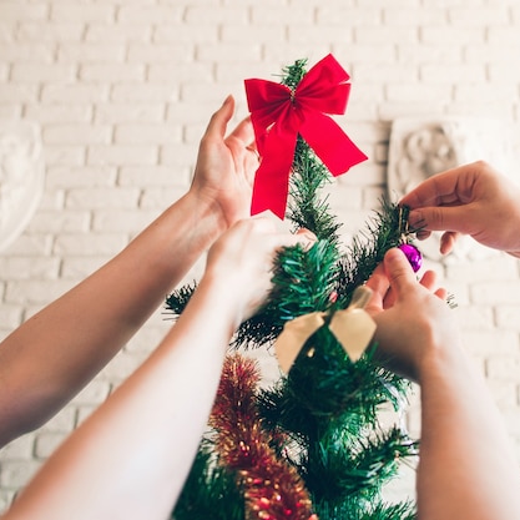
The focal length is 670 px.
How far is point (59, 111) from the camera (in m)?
2.00
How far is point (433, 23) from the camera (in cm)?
206.2
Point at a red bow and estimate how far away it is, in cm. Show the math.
Position in the image: (297, 120)
Endpoints: (256, 213), (332, 56)
Size in pixels = √((332 - 256)² + (213 - 56)²) = 174 px
True size ≈ 22.1 cm
Depth = focal length · true size / size in pixels = 670 · 22.1 / 174 = 85.1 cm
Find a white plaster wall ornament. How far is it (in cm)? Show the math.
Position in the image: (438, 157)
Endpoints: (440, 117), (444, 262)
Size in pixels = √((444 - 440)² + (262 - 117)²) = 145 px
True size ≈ 41.8 cm
Depth = focal length · true size / size in pixels = 670 · 41.8 / 145 = 193.1 cm
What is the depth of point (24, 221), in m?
1.90
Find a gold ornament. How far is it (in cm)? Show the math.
Position in the image: (339, 326)
Endpoints: (276, 349), (369, 316)
Size in pixels = √((369 - 276)² + (349 - 316)²) = 99 px
True size ≈ 9.5 cm
Depth = focal length · true size / size in pixels = 670 · 9.5 / 99 = 64.3 cm
